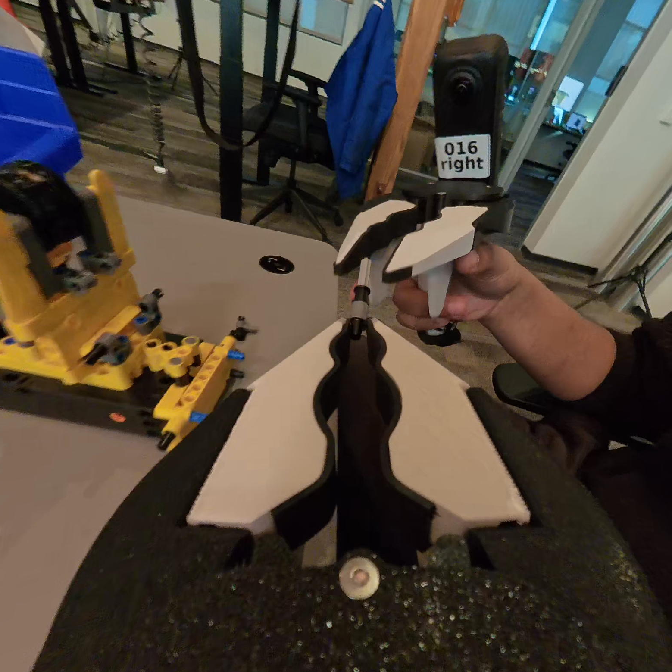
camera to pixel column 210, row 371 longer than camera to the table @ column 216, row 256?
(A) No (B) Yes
(A)
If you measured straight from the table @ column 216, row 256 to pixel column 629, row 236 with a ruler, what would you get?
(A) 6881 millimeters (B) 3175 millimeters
(B)
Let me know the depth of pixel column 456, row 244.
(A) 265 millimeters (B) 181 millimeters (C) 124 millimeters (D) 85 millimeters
(B)
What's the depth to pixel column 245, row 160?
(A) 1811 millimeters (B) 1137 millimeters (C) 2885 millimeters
(C)
